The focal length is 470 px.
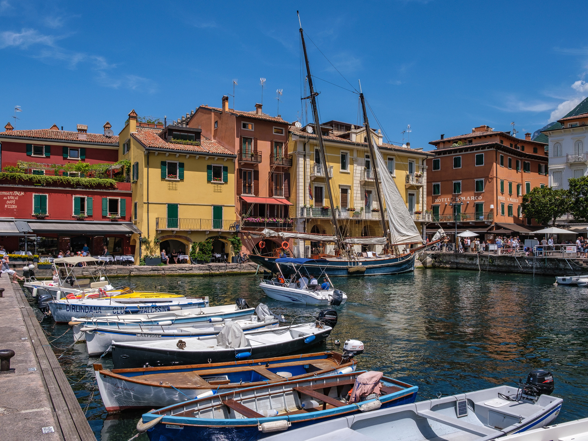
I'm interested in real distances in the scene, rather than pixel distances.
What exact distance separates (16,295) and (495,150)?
4995cm

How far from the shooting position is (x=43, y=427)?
22.5 feet

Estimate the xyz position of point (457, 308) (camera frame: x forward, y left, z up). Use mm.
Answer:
(23529, -8278, -4430)

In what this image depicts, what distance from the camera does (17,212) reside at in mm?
37053

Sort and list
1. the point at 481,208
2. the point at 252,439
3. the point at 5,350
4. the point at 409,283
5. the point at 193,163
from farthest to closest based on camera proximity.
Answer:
the point at 481,208 > the point at 193,163 > the point at 409,283 > the point at 5,350 > the point at 252,439

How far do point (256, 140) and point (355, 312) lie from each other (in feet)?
90.9

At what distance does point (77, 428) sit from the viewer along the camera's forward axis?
684 cm

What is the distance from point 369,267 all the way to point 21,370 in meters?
32.7

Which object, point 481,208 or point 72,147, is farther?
point 481,208

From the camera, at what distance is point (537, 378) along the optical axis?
29.4ft

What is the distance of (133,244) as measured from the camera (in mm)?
40841

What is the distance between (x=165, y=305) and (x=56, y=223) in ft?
77.4

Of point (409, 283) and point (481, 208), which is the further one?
point (481, 208)

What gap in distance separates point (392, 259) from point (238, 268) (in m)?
13.4

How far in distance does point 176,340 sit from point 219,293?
1474cm

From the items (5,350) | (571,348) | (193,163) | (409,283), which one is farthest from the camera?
(193,163)

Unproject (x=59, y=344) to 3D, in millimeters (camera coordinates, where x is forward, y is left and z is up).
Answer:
(15681, 7733, -4081)

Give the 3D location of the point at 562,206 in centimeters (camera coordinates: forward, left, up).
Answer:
(5011, -2904, 148)

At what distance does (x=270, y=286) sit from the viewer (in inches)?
1029

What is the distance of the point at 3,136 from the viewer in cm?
4000

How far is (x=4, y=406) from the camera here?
7.64m

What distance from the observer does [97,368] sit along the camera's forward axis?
955 cm

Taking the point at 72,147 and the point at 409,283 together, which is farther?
the point at 72,147
